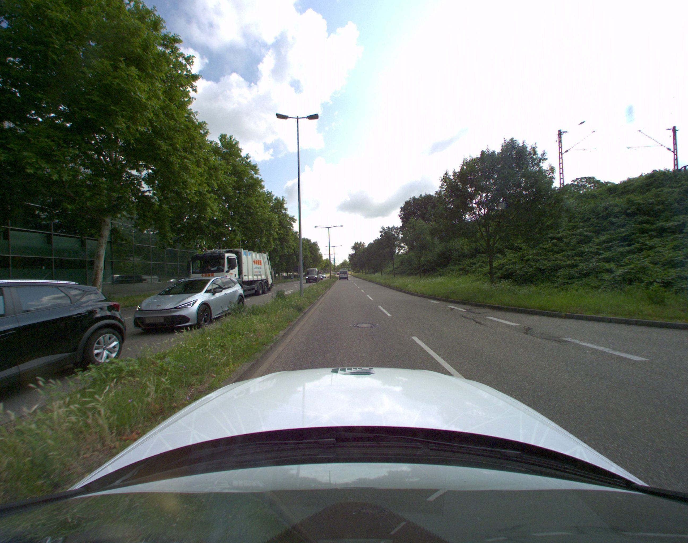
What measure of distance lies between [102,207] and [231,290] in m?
13.0

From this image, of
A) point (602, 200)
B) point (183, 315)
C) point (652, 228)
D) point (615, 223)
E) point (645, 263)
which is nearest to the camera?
point (183, 315)

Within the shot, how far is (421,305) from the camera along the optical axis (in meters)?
11.9

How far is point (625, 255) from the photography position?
1295cm

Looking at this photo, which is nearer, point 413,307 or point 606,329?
point 606,329

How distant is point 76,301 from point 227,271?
12600 mm

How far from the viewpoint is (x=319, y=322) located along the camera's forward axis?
326 inches

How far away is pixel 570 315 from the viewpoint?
8636mm

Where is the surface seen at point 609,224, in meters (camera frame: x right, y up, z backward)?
(15.60, 2.67, -15.41)

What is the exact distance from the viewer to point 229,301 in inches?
371

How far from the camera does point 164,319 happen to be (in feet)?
19.5

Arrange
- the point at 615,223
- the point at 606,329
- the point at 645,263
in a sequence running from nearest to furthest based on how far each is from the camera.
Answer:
the point at 606,329 < the point at 645,263 < the point at 615,223

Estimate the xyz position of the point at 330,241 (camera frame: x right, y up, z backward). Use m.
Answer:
(-3.57, 5.34, -48.75)

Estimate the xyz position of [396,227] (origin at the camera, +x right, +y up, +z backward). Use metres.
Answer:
(8.65, 7.62, -46.24)

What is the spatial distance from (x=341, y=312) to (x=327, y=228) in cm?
3989

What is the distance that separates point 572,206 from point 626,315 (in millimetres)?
16831

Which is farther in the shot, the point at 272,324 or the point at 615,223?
the point at 615,223

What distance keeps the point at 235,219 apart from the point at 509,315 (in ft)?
87.6

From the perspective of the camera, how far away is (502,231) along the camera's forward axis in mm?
14587

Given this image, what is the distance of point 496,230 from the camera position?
57.5 feet

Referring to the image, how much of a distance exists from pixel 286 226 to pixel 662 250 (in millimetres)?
41058

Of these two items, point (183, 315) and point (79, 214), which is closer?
point (183, 315)

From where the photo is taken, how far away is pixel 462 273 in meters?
24.9
